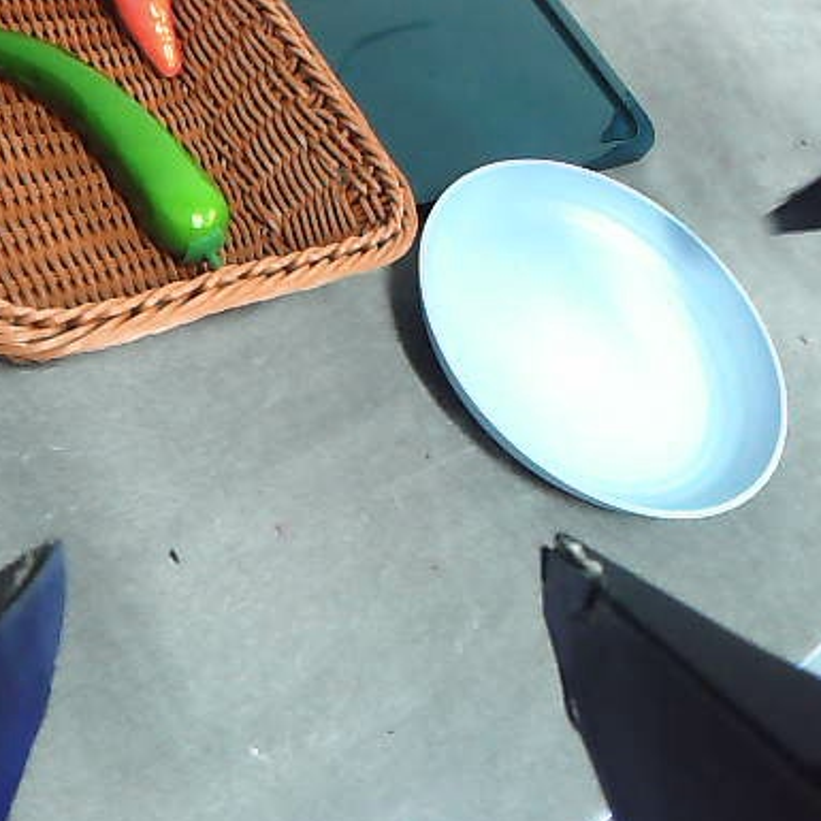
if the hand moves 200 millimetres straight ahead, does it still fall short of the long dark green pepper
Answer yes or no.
Yes
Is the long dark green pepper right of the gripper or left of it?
left
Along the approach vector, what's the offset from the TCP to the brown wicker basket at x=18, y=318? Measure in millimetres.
173
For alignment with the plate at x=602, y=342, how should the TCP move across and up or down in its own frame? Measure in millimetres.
145 to the right, 81 down
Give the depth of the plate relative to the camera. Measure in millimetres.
478
